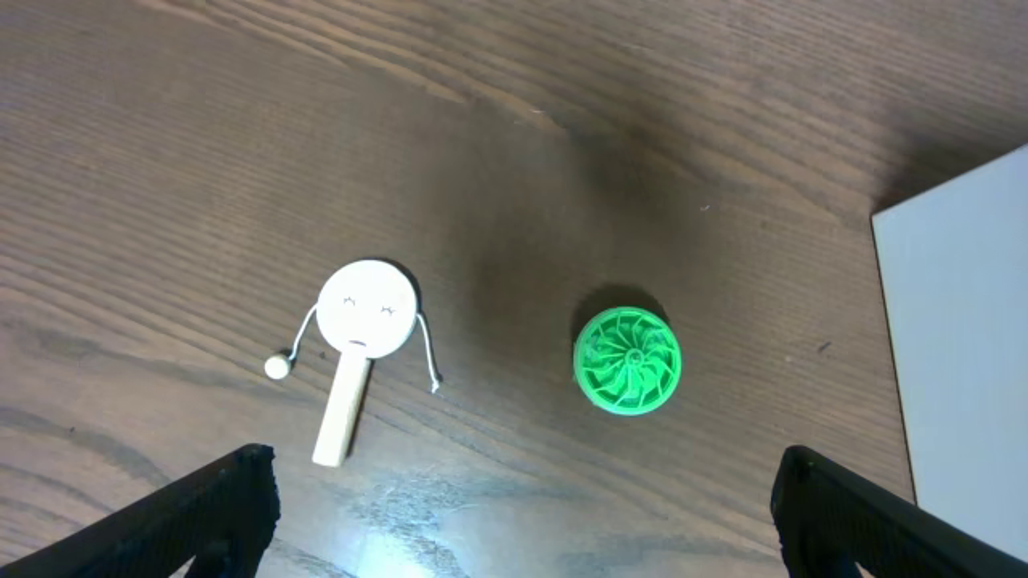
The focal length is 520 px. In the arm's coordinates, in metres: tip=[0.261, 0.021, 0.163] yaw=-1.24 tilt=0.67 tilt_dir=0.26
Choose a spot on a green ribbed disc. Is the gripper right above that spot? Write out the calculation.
Green ribbed disc: pixel (627, 345)
Where the gripper would land: (497, 428)
Gap right in the picture ~ 0.061 m
Gap up in the picture ~ 0.039 m
Picture right, in the arm's axes = (cos(yaw), sin(yaw)) = (cos(-1.24), sin(-1.24)) = (0.325, -0.946)
Picture up, in the arm's axes = (-sin(yaw), cos(yaw)) = (0.946, 0.325)
Move = gap right * picture right + gap up * picture up = 0.061 * (0.325, -0.946) + 0.039 * (0.946, 0.325) = (0.057, -0.045) m
Goal = tip + move = (0.261, 0.021) + (0.057, -0.045) = (0.318, -0.024) m
Distance to move = sqrt(0.057**2 + (-0.045)**2) = 0.073 m
Lined up (within 0.02 m)? 0.073 >= 0.02, so no
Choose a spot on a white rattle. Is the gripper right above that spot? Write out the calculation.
White rattle: pixel (370, 313)
Where the gripper would land: (497, 428)
Gap right in the picture ~ -0.065 m
Gap up in the picture ~ 0.056 m
Picture right, in the arm's axes = (cos(yaw), sin(yaw)) = (cos(-1.24), sin(-1.24)) = (0.325, -0.946)
Picture up, in the arm's axes = (-sin(yaw), cos(yaw)) = (0.946, 0.325)
Move = gap right * picture right + gap up * picture up = -0.065 * (0.325, -0.946) + 0.056 * (0.946, 0.325) = (0.032, 0.080) m
Goal = tip + move = (0.261, 0.021) + (0.032, 0.080) = (0.293, 0.101) m
Distance to move = sqrt(0.032**2 + 0.080**2) = 0.086 m
Lined up (within 0.02 m)? 0.086 >= 0.02, so no
